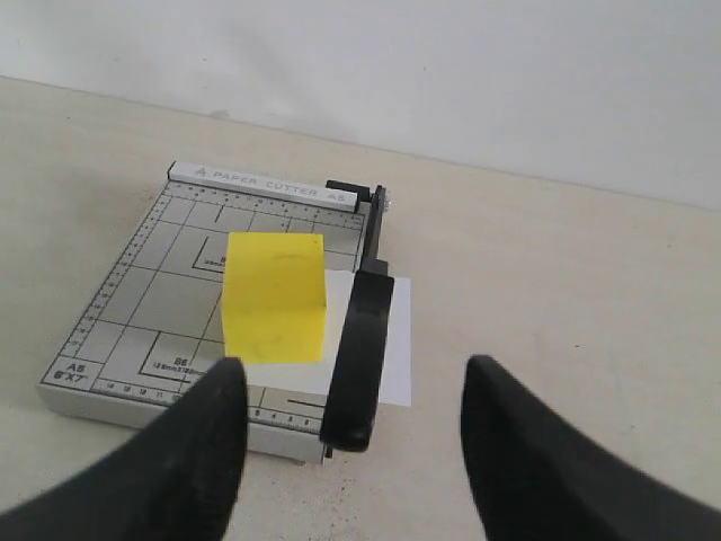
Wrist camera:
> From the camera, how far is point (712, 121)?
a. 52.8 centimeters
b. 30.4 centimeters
a.
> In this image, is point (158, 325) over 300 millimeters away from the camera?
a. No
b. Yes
b.
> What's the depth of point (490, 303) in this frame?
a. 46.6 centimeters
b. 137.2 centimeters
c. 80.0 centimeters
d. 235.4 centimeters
a.
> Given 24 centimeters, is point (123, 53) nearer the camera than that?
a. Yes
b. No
b.
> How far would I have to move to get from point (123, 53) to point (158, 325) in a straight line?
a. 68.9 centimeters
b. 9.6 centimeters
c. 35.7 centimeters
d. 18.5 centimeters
c.
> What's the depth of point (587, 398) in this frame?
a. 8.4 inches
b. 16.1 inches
b.
